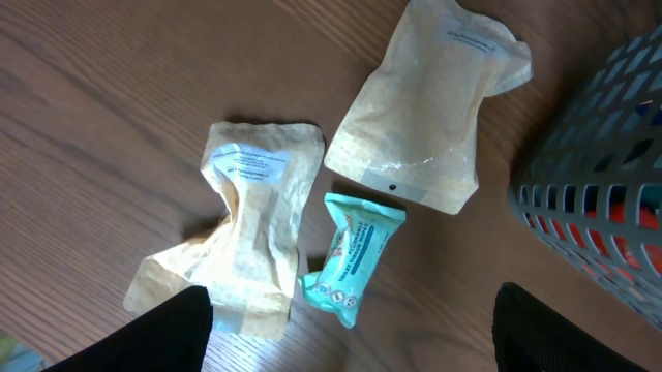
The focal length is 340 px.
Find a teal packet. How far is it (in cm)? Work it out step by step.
Position in the image: (368, 221)
Endpoints: (317, 307), (367, 201)
Apparent span = √((367 - 317)² + (307 - 201)²) = 117 px
True span ≈ 11.8 cm
Distance = focal length · true span / apparent span = 340 · 11.8 / 117 = 34.3 cm
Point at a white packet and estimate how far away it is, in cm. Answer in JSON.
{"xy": [456, 60], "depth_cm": 31.5}
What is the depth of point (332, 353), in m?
0.369
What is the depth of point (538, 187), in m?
0.297
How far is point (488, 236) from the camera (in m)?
0.372
